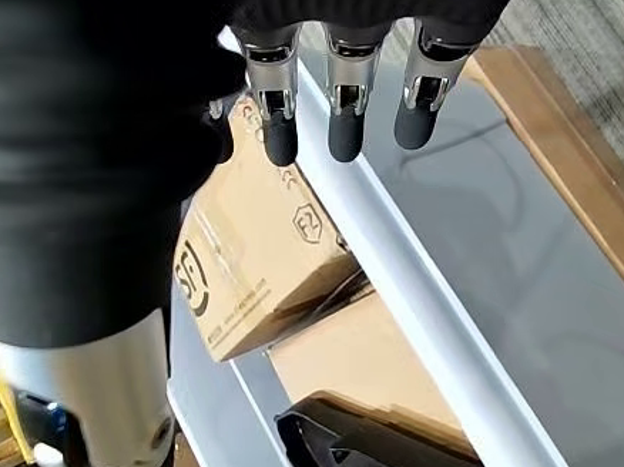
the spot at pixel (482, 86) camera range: 412 millimetres.
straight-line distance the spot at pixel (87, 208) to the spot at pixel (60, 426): 37 millimetres.
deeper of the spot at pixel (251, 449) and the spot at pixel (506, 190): The spot at pixel (251, 449).
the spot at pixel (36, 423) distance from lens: 69 millimetres.
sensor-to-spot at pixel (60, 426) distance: 69 millimetres.
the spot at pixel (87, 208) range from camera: 54 millimetres.
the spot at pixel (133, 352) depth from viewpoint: 68 millimetres.
